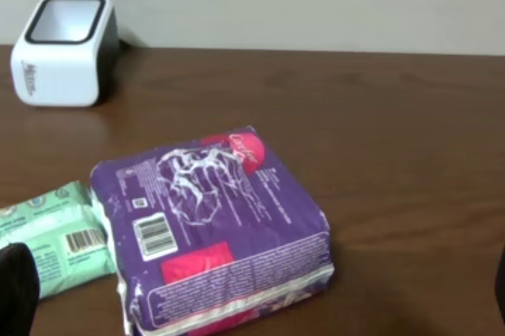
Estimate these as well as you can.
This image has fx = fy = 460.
If the purple pack at (218, 235) is tapped gently on its left side as the camera sees it, so it shifts a bit, are the green packet at (54, 221) and the purple pack at (218, 235) further apart or closer together afterwards?
Further apart

For an arm entering from the right edge of the camera's view, which of the purple pack at (218, 235) or the green packet at (54, 221) is first in line?
The purple pack

